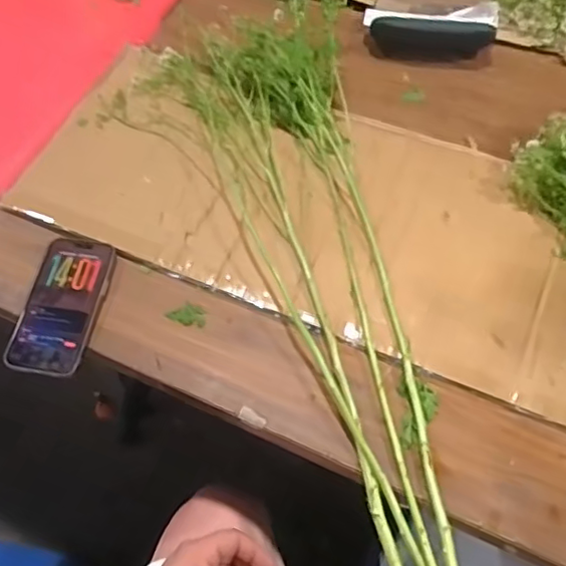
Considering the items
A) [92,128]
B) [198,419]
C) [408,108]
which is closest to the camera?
[92,128]

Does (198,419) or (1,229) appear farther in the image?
(198,419)

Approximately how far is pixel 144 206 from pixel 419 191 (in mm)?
313

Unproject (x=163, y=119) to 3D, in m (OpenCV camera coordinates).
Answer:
(-0.154, -0.205, 0.779)

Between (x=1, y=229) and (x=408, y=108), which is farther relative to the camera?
(x=408, y=108)

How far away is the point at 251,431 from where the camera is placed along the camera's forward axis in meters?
0.565

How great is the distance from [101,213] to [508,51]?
23.68 inches

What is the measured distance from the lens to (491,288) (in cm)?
64.6

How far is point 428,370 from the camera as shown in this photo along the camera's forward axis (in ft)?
1.932

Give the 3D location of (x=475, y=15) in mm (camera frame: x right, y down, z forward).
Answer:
(247, -347, 874)

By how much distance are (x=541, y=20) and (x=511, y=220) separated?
34.5 cm

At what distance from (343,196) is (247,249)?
0.129 metres

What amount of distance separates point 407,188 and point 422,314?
0.557 feet

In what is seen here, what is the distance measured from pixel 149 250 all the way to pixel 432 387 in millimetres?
332

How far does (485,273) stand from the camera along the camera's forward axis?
65.5cm

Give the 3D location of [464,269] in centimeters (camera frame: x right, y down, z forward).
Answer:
(18.5, -1.2, 65.6)

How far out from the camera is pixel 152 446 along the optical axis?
127.4cm

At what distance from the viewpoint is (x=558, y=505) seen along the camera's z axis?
53.1 centimetres

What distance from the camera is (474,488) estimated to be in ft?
1.757

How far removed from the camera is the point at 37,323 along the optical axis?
60.8 centimetres

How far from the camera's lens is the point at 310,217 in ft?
2.282

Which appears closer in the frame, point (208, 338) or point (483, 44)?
point (208, 338)

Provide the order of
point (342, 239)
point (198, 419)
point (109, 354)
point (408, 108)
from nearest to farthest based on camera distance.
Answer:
point (109, 354), point (342, 239), point (408, 108), point (198, 419)
